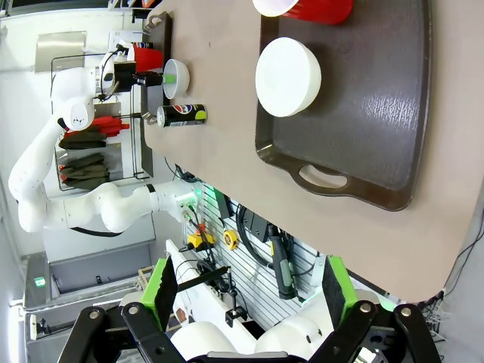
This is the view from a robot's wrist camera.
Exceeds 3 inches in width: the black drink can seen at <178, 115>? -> No.
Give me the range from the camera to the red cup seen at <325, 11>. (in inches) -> Approx. 10.8 inches.
